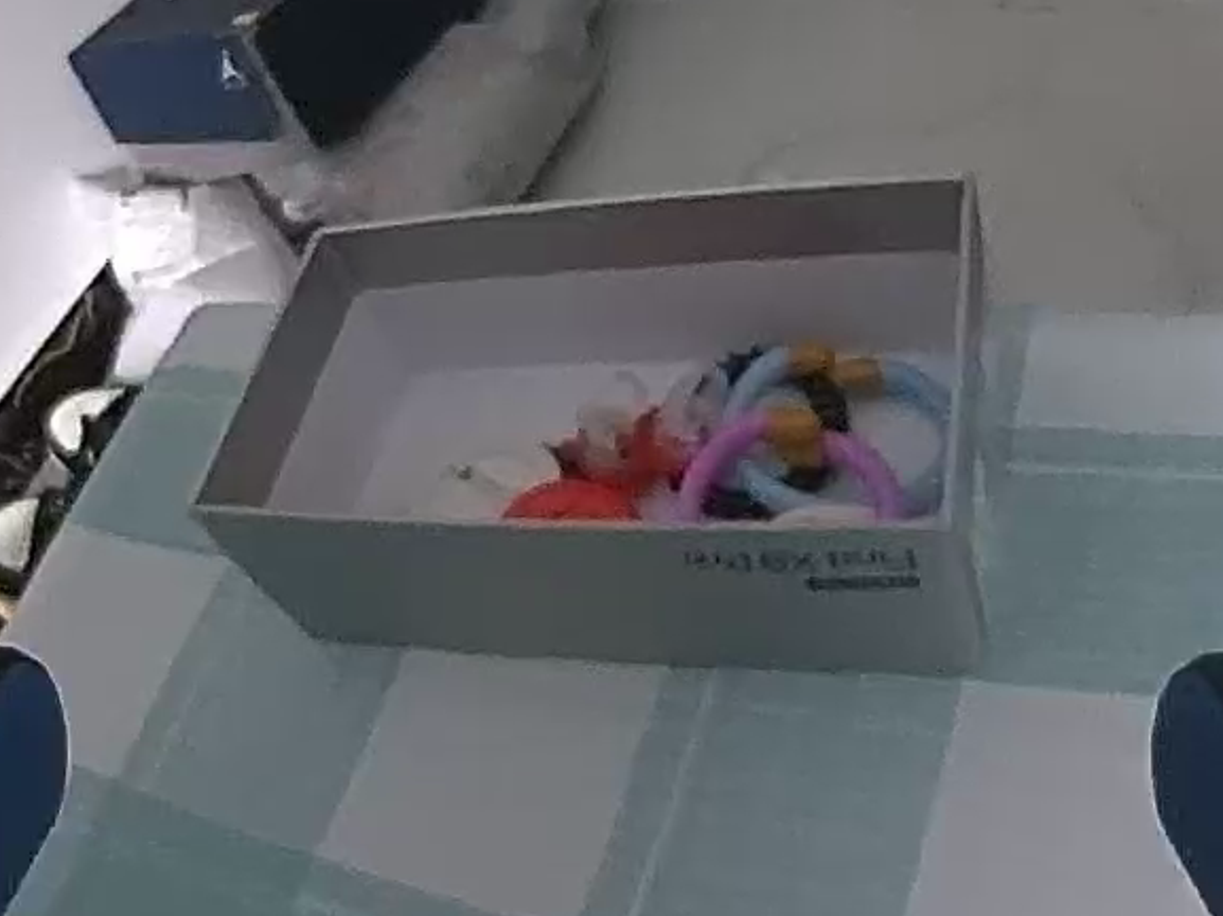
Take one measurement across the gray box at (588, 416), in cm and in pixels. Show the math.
Physical span ~ 11.4 cm
Opposite edges: (588, 204), (588, 656)
Span in the image = 656 - 204 = 452 px
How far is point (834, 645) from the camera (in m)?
0.275
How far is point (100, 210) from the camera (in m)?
1.137
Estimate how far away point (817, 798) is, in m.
0.267
